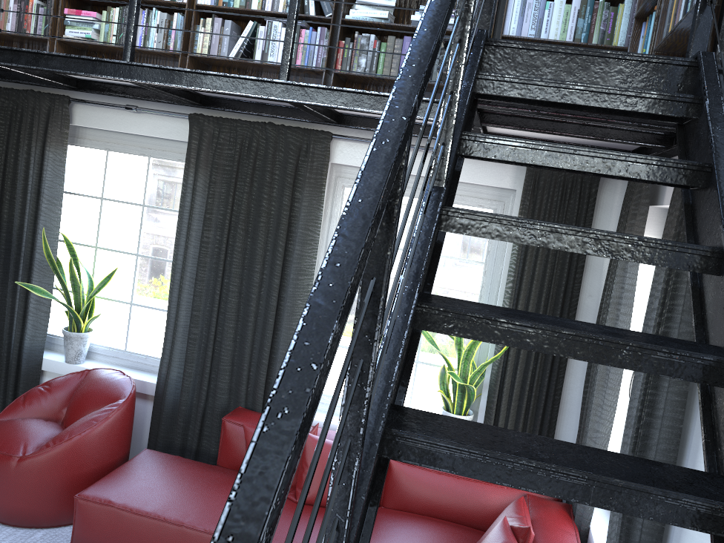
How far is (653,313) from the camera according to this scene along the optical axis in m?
2.38

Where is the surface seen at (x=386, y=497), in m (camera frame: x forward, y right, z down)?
(3.74, 0.14, 1.26)

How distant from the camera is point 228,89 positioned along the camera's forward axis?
3.16 metres

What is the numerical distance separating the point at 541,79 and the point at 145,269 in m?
3.52

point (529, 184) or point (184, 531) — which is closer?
point (184, 531)

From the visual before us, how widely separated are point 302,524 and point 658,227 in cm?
235

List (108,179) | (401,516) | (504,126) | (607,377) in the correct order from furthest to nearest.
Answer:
1. (108,179)
2. (401,516)
3. (607,377)
4. (504,126)

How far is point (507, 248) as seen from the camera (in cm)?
385

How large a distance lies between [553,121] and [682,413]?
1.34m

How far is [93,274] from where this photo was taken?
15.1ft

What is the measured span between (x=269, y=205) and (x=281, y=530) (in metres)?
1.85

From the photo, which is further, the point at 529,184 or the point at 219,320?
the point at 219,320

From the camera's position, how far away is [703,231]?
1392mm

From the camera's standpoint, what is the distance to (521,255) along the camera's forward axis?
3774 mm

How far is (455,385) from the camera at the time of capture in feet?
12.9

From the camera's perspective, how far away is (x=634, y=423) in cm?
237

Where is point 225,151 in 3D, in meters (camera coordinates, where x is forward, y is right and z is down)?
(4.07, -0.85, -0.75)

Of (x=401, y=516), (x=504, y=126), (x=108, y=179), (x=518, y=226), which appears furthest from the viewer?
(x=108, y=179)

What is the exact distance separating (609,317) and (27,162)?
374 centimetres

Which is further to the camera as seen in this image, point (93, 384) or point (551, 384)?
point (93, 384)

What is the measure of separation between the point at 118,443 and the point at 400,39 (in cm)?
280

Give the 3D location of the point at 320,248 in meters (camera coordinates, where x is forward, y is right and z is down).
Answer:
(4.23, -0.27, -0.15)

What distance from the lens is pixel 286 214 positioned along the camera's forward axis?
3.99 m
